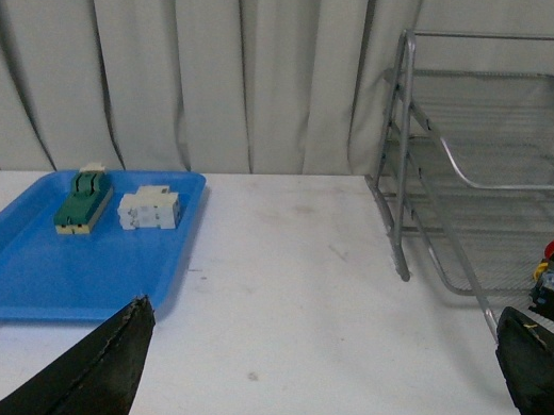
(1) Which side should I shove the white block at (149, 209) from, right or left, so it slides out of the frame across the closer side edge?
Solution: right
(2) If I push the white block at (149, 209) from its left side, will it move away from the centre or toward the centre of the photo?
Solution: toward the centre
